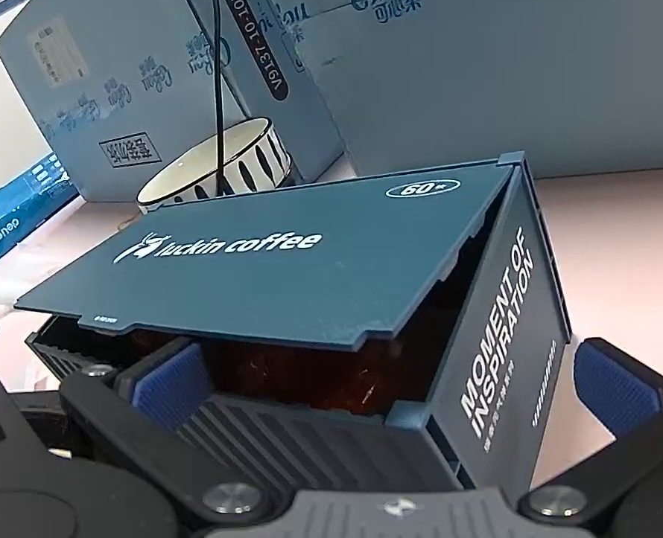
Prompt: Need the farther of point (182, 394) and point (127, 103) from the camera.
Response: For point (182, 394) versus point (127, 103), the deeper object is point (127, 103).

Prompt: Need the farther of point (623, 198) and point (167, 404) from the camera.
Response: For point (623, 198) versus point (167, 404), the deeper object is point (623, 198).

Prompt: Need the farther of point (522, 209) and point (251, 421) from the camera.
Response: For point (522, 209) versus point (251, 421), the deeper object is point (522, 209).

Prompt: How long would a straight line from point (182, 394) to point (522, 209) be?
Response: The distance from point (182, 394) to point (522, 209) is 11.9cm.

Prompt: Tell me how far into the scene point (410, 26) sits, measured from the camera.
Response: From the lens, point (410, 26) is about 29.4cm away.

